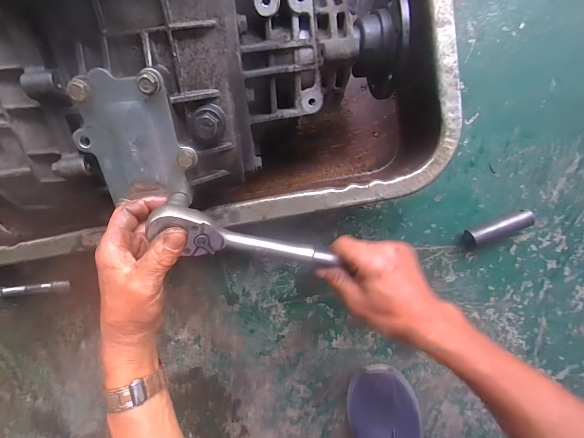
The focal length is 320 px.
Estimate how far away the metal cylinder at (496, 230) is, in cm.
43.0
